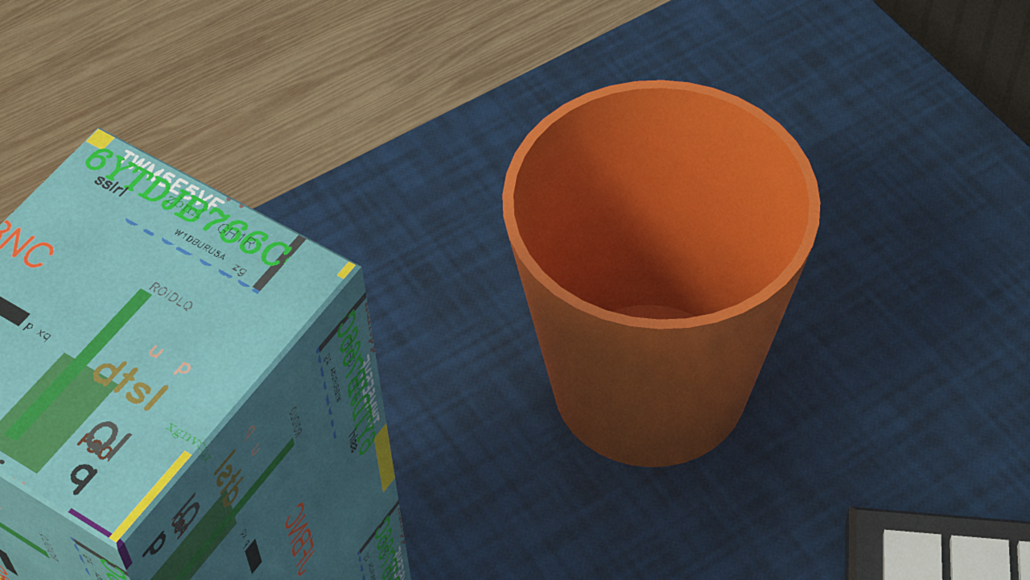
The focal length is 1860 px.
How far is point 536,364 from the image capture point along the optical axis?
59.1 centimetres

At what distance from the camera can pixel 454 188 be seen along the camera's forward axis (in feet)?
2.08

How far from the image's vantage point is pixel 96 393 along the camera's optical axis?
35.0 centimetres

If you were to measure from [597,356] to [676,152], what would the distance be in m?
0.08

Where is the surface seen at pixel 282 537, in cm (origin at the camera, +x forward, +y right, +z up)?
(39.3, -4.9, -5.2)

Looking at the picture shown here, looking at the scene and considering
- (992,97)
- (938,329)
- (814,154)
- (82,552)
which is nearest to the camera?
(82,552)

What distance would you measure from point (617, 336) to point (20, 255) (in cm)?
17.7

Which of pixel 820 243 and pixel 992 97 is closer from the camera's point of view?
pixel 820 243

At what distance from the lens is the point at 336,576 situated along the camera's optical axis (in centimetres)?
43.0

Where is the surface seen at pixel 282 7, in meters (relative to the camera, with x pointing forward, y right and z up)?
(1.530, -0.191, 0.232)

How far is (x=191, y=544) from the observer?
0.36m

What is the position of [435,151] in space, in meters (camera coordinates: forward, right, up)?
(0.643, -0.027, 0.048)

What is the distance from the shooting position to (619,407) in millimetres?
533

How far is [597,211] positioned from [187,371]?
23.1 cm

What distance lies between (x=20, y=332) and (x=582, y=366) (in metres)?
0.20

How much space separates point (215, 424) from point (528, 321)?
0.26 m

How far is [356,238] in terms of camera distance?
62.2 centimetres

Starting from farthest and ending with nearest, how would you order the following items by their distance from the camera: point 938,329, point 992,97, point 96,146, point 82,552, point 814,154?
point 992,97 > point 814,154 > point 938,329 > point 96,146 > point 82,552

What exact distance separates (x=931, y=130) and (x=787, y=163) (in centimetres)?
14.0

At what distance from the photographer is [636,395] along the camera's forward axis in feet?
1.72

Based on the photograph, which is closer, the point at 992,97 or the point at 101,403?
the point at 101,403

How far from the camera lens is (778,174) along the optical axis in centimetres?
52.9
